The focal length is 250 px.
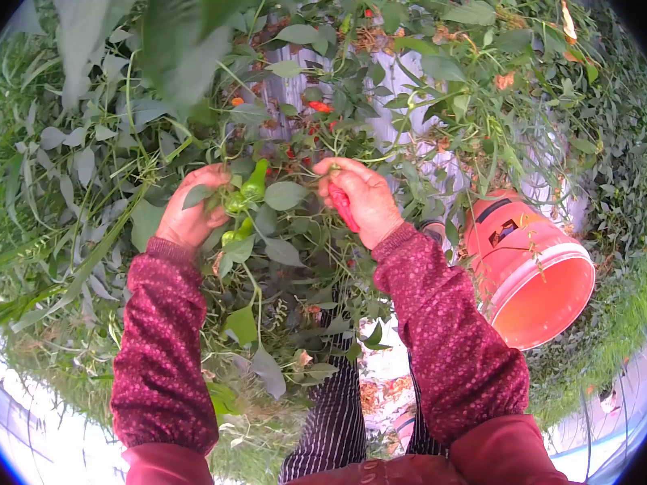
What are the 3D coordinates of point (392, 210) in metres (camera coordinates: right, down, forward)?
(0.077, -0.036, 0.268)

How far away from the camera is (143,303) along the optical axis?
211 millimetres

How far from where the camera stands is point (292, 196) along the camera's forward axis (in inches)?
9.17

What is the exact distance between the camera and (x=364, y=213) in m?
0.27

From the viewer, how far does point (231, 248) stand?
0.649 feet

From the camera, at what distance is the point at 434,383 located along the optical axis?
0.21 m

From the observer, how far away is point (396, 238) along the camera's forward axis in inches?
10.38

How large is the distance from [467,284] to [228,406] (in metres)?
0.47

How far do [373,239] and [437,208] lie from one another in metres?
0.32

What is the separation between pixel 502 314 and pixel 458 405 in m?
0.43

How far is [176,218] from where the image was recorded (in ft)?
0.82

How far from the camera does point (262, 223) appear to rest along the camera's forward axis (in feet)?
0.84

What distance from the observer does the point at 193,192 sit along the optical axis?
9.45 inches

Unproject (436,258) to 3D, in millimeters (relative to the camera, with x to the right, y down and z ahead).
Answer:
(127, 18, 262)

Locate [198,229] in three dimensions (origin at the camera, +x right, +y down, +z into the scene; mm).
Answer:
(-156, -17, 285)

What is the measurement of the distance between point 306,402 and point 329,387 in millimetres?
54

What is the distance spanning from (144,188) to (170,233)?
0.08m
